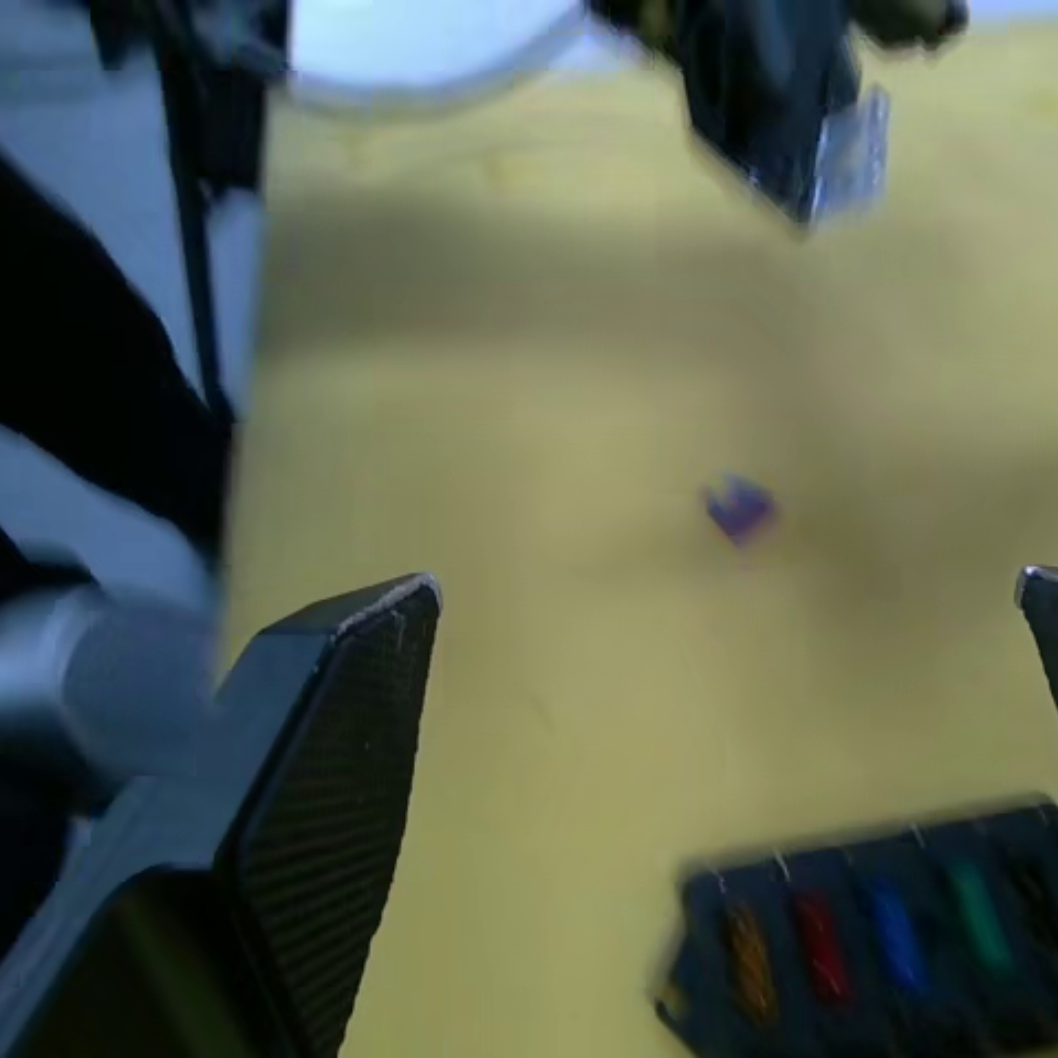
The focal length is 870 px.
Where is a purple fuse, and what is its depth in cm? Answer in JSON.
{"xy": [739, 508], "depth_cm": 25.4}
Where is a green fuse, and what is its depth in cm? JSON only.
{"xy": [975, 902], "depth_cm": 17.1}
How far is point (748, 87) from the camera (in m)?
0.154
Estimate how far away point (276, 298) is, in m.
0.300
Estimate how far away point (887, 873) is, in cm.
17.6
